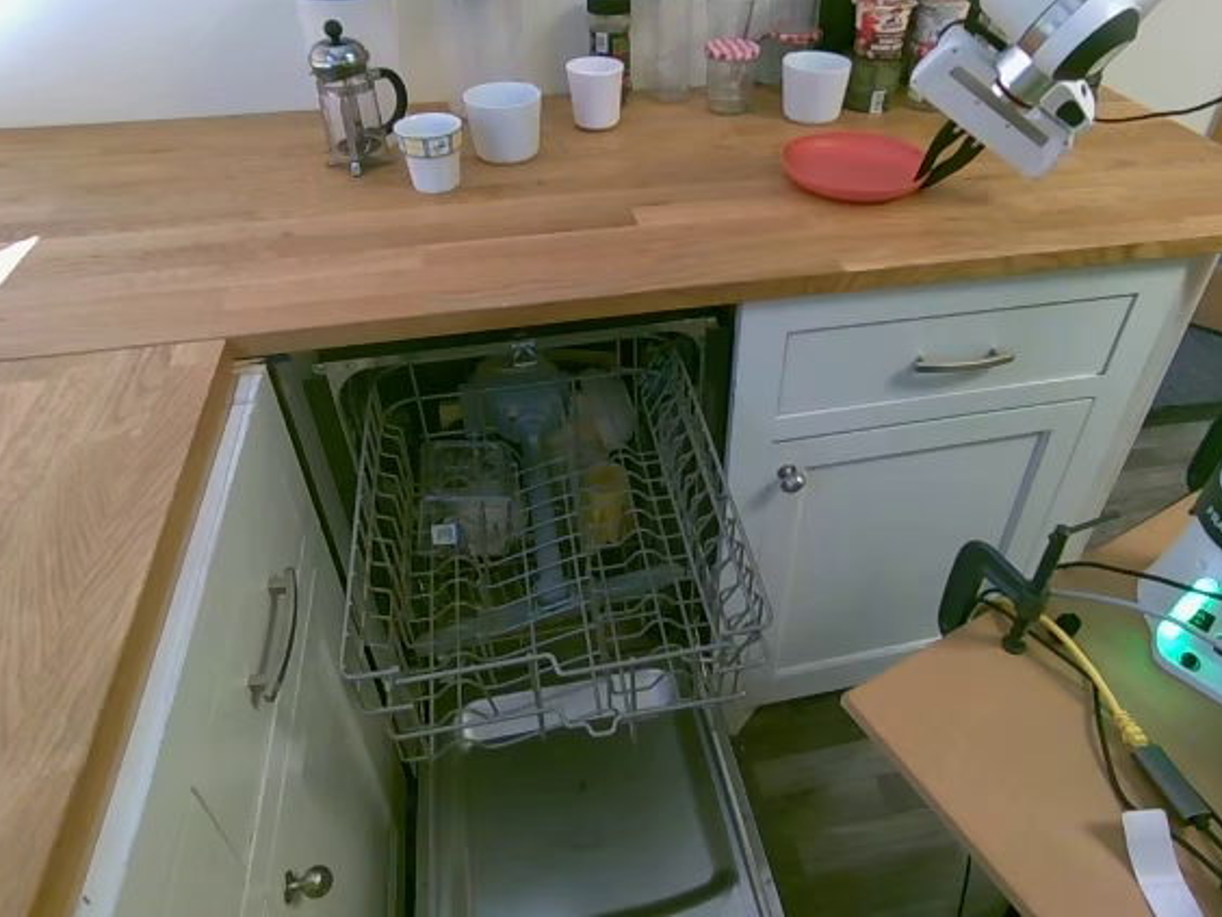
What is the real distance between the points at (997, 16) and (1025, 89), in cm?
11.9
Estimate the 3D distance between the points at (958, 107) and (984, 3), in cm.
16.3
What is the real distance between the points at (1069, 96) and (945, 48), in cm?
14.0
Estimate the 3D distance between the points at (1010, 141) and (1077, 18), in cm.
21.4
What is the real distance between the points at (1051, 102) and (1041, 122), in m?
0.036
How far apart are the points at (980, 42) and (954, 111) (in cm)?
7.7
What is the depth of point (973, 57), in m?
0.939
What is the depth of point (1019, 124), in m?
0.970
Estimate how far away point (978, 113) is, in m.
0.977
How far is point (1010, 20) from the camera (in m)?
0.816
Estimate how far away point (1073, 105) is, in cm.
91.7
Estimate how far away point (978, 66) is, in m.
0.942
